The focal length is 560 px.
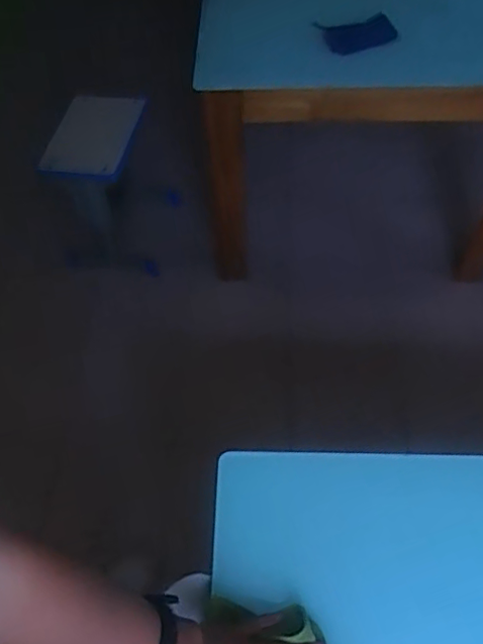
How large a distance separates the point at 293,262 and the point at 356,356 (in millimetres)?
351

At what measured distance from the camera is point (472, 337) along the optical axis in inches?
67.07

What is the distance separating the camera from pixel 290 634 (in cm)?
59.3

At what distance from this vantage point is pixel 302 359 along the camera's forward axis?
1.76m

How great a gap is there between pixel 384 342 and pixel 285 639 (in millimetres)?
1250

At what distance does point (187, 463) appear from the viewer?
5.664 ft

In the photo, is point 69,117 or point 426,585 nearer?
point 69,117

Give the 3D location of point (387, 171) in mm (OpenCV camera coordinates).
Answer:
(456, -472, 1755)

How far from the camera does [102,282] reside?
178.8 cm

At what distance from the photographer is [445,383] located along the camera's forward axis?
1.71 meters

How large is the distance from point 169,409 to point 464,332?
934mm

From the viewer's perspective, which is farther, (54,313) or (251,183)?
(54,313)

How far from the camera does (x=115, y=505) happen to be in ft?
5.53

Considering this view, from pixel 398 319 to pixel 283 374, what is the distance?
39.7 cm

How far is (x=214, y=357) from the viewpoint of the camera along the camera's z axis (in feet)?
5.84

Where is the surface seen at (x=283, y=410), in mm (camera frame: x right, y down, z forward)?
(130, 275, 1758)

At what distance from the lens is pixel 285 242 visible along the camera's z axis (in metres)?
1.74

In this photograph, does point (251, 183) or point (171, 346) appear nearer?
point (251, 183)

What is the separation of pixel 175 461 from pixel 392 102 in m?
1.17

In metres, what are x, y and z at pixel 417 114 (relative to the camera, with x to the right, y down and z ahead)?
(0.384, -0.453, 1.223)

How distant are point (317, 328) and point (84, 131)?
894 mm
